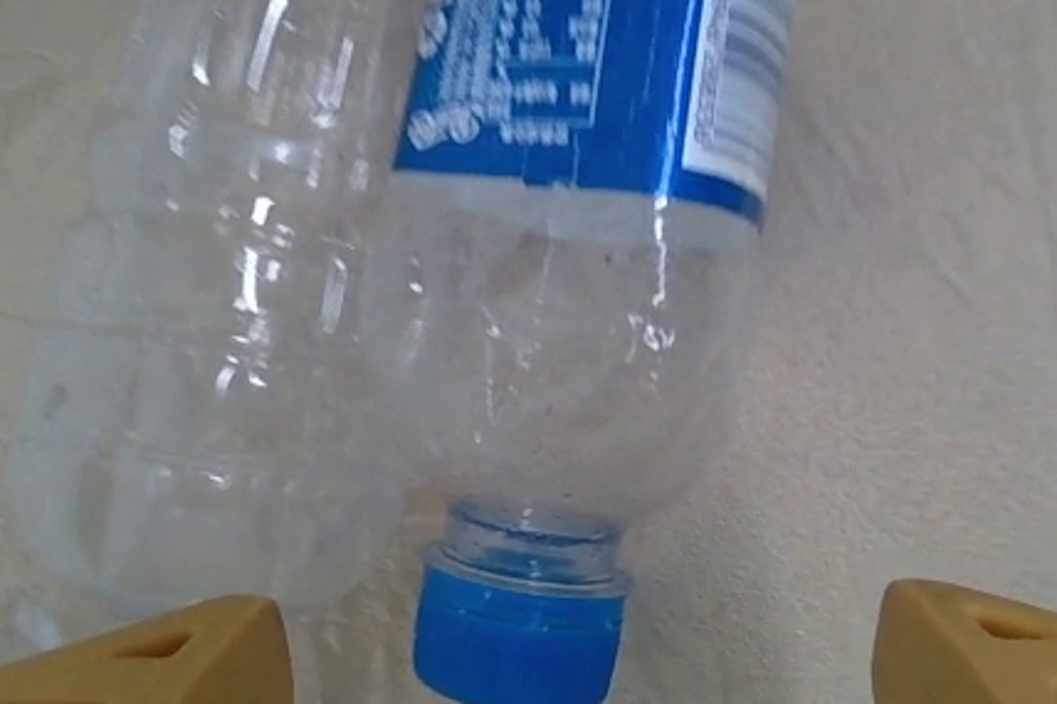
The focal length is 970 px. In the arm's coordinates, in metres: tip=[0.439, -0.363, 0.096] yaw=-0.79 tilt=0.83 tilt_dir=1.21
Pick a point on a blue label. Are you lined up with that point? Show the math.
Blue label: at (606, 30)
Going straight down, the gripper lands at: (749, 600)
Gap right in the image: about 0.000 m
Gap up in the image: about 0.071 m
Image right, in the arm's axes = (cos(yaw), sin(yaw)) = (cos(-0.79), sin(-0.79)) = (0.704, -0.710)
Image up, in the arm's axes = (-sin(yaw), cos(yaw)) = (0.710, 0.704)
Move = gap right * image right + gap up * image up = 0.000 * (0.704, -0.710) + 0.071 * (0.710, 0.704) = (0.050, 0.050) m
Target = tip + move = (0.439, -0.363) + (0.050, 0.050) = (0.489, -0.313) m
Length of the move = sqrt(0.050^2 + 0.050^2) = 0.071 m
Lined up (within 0.02 m)? 0.071 >= 0.02, so no
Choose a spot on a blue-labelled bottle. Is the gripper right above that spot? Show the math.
Blue-labelled bottle: at (561, 285)
Going straight down, the gripper lands at: (749, 600)
Gap right in the image: about -0.012 m
Gap up in the image: about 0.041 m
Image right, in the arm's axes = (cos(yaw), sin(yaw)) = (cos(-0.79), sin(-0.79)) = (0.704, -0.710)
Image up, in the arm's axes = (-sin(yaw), cos(yaw)) = (0.710, 0.704)
Move = gap right * image right + gap up * image up = -0.012 * (0.704, -0.710) + 0.041 * (0.710, 0.704) = (0.021, 0.037) m
Target = tip + move = (0.439, -0.363) + (0.021, 0.037) = (0.460, -0.326) m
Length of the move = sqrt(0.021^2 + 0.037^2) = 0.043 m
Lined up (within 0.02 m)? 0.043 >= 0.02, so no
